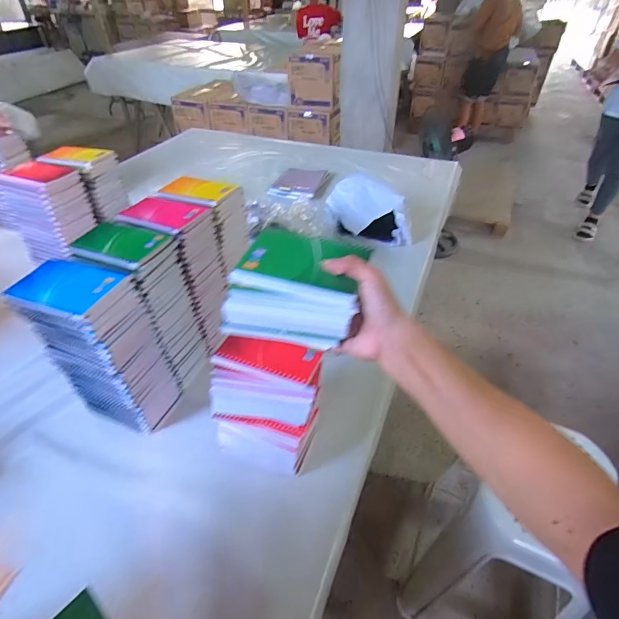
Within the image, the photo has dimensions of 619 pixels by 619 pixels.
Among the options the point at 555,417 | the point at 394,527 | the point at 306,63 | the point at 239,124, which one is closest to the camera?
the point at 394,527

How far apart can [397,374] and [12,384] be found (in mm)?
744

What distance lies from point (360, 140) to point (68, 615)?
2.098 metres

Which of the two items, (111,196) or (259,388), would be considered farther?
(111,196)

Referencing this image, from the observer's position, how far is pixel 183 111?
2426 millimetres

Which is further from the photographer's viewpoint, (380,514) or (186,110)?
(186,110)

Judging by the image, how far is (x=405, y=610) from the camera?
110.4cm

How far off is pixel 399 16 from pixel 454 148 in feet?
2.073

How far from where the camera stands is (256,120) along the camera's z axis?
2.363 m

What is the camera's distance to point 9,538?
519mm

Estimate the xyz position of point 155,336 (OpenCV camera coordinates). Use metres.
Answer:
(-0.241, 0.043, 0.609)

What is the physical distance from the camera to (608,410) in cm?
165.4

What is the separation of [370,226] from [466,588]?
1.128 m

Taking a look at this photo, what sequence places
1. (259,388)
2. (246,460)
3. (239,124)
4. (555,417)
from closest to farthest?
(259,388)
(246,460)
(555,417)
(239,124)

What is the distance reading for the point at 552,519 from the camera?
0.281 m

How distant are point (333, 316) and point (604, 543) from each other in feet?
0.857

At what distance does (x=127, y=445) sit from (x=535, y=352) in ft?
6.195

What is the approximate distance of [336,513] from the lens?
1.781ft

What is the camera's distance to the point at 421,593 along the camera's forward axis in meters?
1.047

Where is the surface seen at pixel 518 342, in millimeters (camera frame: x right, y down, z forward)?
(1050, 165, 1953)

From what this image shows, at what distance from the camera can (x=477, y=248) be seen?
231.0cm

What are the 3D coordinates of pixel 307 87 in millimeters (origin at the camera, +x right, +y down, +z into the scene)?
(-10, -1221, 2141)

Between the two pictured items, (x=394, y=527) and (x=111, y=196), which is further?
(x=394, y=527)
